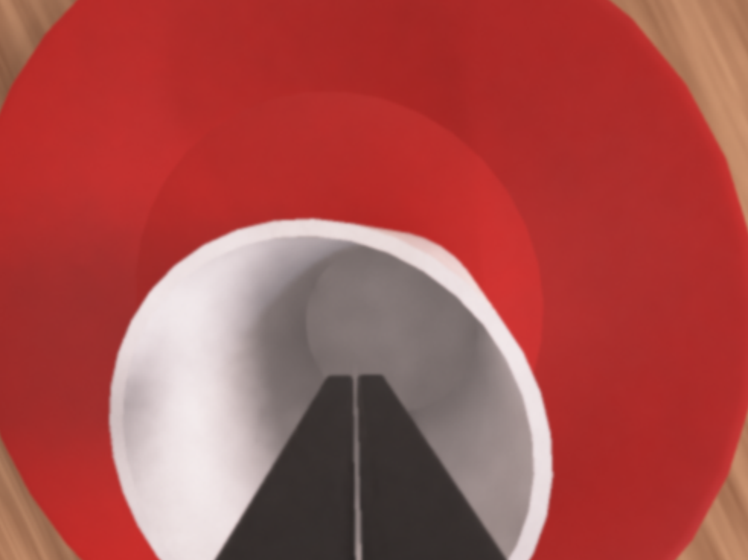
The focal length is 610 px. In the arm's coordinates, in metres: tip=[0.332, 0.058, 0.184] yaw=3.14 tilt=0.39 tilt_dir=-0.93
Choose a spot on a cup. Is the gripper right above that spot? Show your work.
Cup: pixel (270, 355)
Where the gripper would land: (423, 281)
Error right in the picture ~ -0.043 m
Error up in the picture ~ -0.019 m
Picture right, in the arm's axes = (cos(yaw), sin(yaw)) = (cos(3.14), sin(3.14)) = (-1.000, 0.002)
Picture up, in the arm's axes = (-sin(yaw), cos(yaw)) = (-0.002, -1.000)
Move = error right * picture right + error up * picture up = -0.043 * (-1.000, 0.002) + (-0.019) * (-0.002, -1.000) = (0.043, 0.019) m
New position = tip + move = (0.332, 0.058) + (0.043, 0.019) = (0.375, 0.077) m
Distance to move = sqrt(0.043**2 + 0.019**2) = 0.047 m
Lined up (within 0.02 m)? 0.047 >= 0.02, so no
